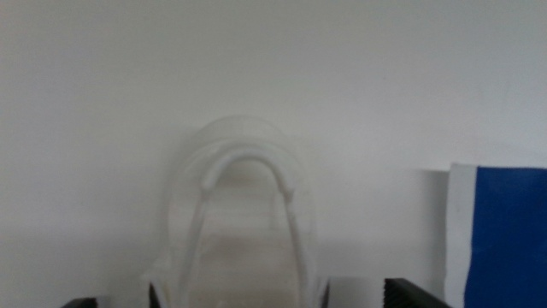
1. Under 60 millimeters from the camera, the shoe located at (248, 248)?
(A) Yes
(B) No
(B) No
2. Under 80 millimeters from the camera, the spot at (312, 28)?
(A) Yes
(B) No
(B) No
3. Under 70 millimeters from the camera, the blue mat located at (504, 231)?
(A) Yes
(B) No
(B) No
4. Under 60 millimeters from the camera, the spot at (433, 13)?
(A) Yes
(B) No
(B) No
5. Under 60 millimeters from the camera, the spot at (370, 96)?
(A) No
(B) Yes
(A) No
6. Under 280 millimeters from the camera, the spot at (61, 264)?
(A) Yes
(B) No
(A) Yes
